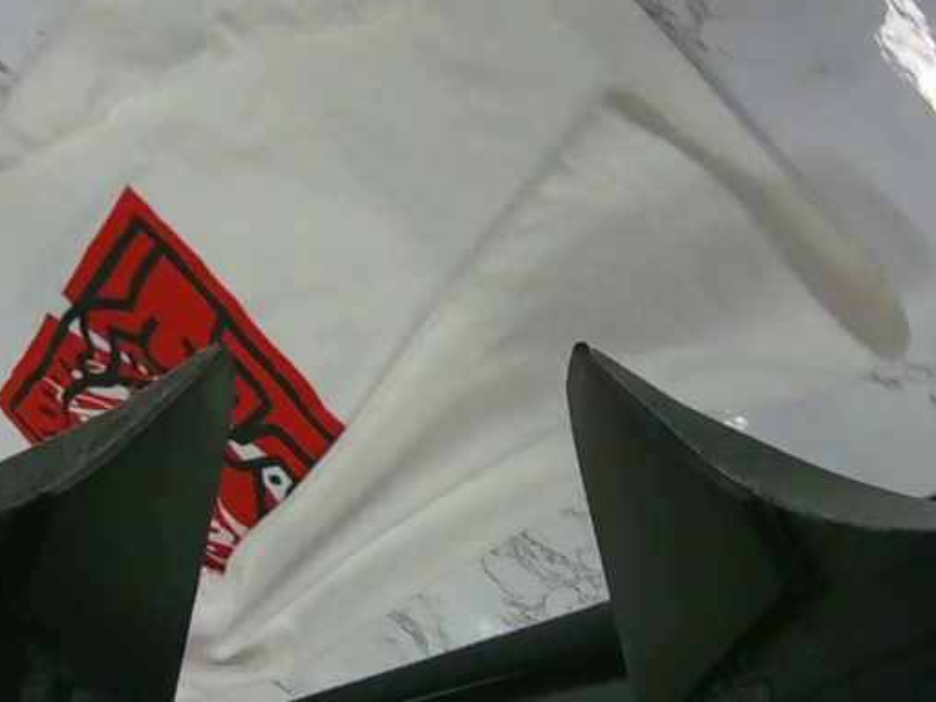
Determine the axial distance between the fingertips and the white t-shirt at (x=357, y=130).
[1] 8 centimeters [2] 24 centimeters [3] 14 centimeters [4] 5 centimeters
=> [3]
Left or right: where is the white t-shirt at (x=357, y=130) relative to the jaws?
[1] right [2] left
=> [2]
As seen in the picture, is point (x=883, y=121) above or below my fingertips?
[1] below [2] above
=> [2]
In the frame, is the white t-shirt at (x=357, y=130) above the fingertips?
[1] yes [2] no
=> [1]
